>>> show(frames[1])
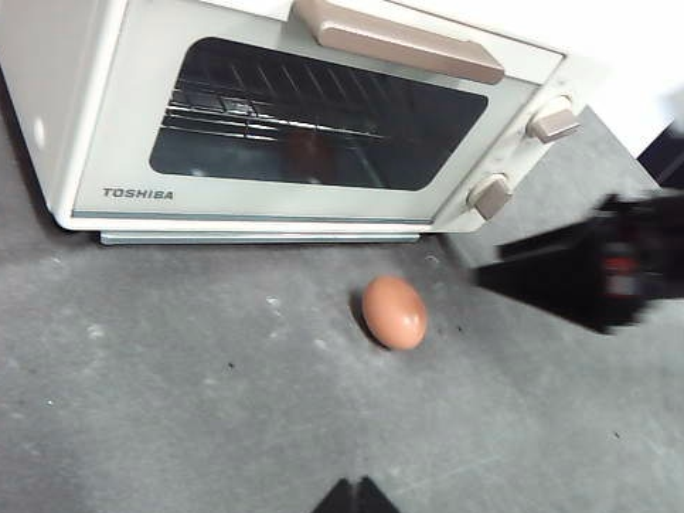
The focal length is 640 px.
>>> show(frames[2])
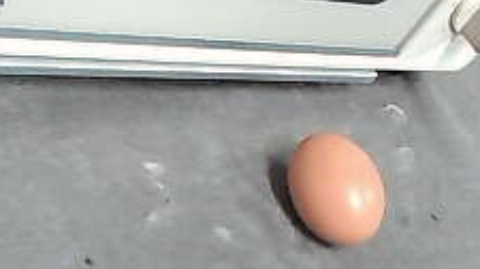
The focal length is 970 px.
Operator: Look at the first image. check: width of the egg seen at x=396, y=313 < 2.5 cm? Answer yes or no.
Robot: No.
